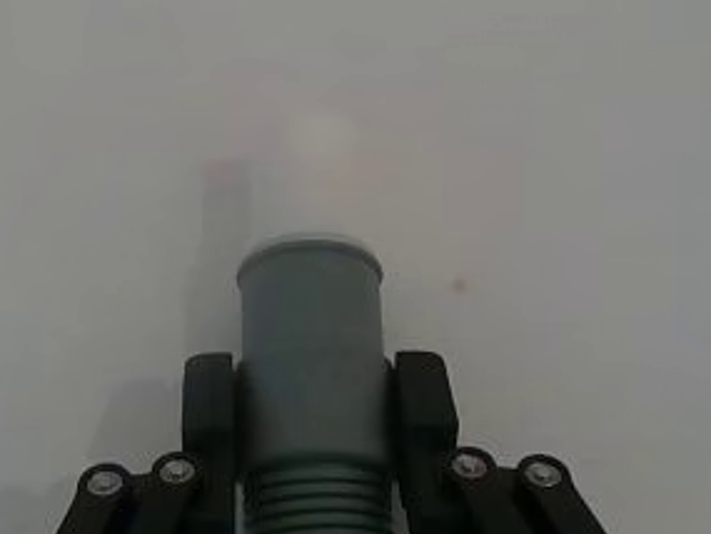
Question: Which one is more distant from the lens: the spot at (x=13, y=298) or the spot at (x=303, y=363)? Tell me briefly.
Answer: The spot at (x=13, y=298), I'd say.

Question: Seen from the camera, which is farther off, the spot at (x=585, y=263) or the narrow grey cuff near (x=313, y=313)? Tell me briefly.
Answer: It's the spot at (x=585, y=263).

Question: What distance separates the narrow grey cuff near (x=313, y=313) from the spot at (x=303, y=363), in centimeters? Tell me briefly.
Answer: 0.9 cm

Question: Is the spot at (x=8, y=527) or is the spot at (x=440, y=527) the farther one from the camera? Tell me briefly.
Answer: Probably the spot at (x=8, y=527).

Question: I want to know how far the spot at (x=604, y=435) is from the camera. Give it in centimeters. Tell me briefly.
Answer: 17.8 cm from the camera.

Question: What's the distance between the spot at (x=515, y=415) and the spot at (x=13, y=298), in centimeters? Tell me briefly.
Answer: The distance is about 10.3 cm.

